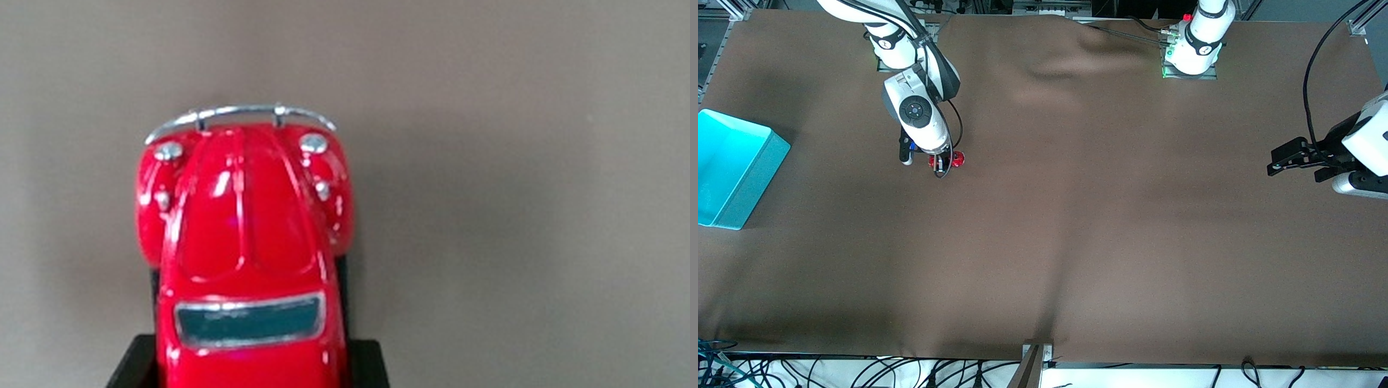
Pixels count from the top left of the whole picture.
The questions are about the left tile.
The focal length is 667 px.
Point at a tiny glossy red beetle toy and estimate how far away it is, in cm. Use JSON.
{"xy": [247, 335], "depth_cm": 13.1}
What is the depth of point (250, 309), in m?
0.132
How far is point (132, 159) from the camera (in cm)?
18.0
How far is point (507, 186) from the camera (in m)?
0.191
